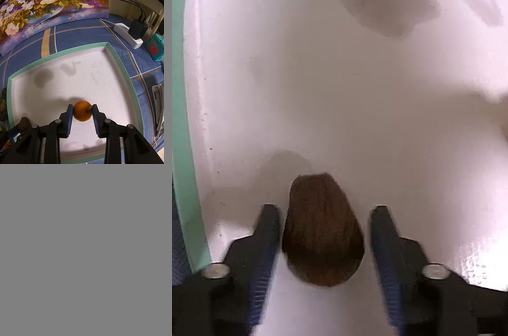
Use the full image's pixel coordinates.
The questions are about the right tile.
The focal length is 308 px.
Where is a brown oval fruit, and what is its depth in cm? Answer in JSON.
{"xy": [322, 241], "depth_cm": 10.0}
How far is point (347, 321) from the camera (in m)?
0.13
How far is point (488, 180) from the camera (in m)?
0.15
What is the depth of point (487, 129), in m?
0.15
